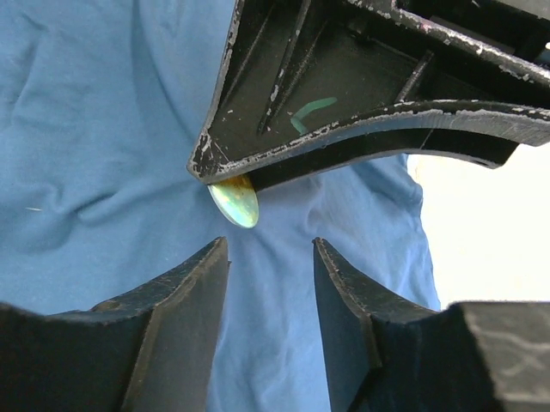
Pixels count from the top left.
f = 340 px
Which is the far one, point 398,43 or point 154,250? Tell me briefly.
Point 154,250.
Which is the far one, point 323,306 or point 43,112? Tell me briefly.
Point 43,112.
Which is the far one, point 489,43 or point 183,82? Tell me briefly.
Point 183,82.
What's the z-distance of point 527,35 from the camera? Answer in a sentence.
The camera is 93 mm from point 527,35.
